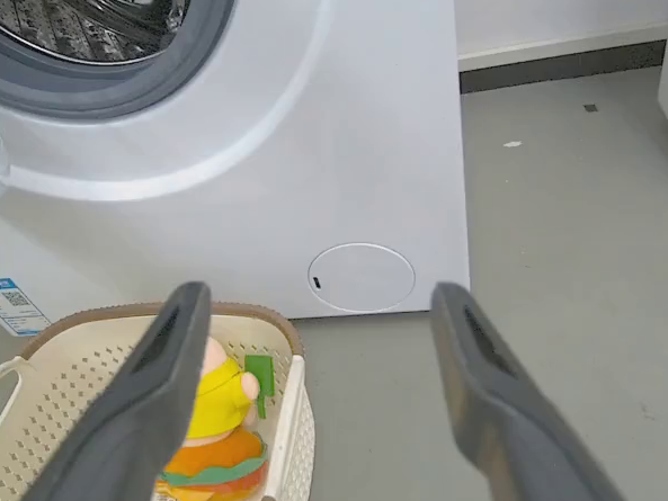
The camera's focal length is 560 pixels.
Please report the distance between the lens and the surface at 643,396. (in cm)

53.1

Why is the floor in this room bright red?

It isn't red; the floor is grey.

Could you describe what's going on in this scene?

A white front-loading washing machine stands on a grey floor, with a cream perforated basket in front of it. Inside the basket is a colorful toy-like figure with a yellow top. Two dark gripper fingers reach into view from the bottom of the picture.

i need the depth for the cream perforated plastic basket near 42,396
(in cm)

53.5

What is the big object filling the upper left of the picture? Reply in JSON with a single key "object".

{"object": "front-loading washing machine"}

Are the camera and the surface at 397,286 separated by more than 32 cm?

yes

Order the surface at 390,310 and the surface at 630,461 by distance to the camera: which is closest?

surface at 630,461

